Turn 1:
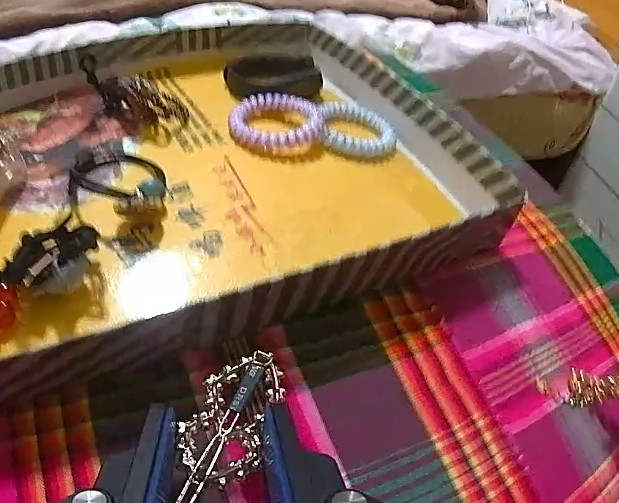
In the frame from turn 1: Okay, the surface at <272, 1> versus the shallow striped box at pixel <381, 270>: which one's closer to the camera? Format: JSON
{"answer": "shallow striped box at pixel <381, 270>"}
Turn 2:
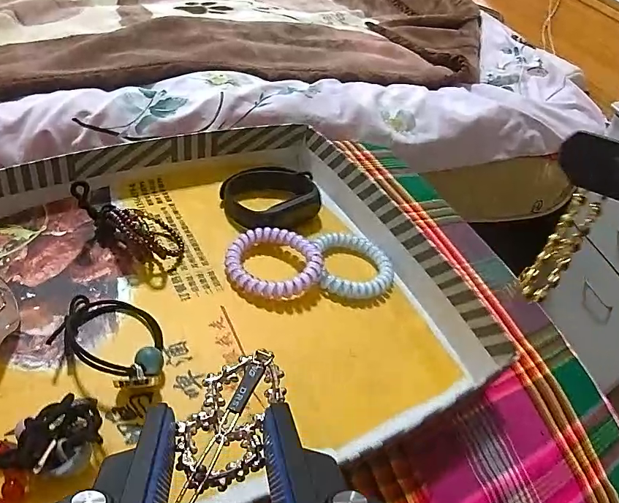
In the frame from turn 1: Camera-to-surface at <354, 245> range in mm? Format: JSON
{"answer_mm": 206}
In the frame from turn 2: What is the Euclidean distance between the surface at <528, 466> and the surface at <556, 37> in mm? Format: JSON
{"answer_mm": 1484}
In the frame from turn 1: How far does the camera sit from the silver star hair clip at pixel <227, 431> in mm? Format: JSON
{"answer_mm": 128}
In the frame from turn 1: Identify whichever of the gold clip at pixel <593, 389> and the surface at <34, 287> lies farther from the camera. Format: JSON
{"answer": "gold clip at pixel <593, 389>"}
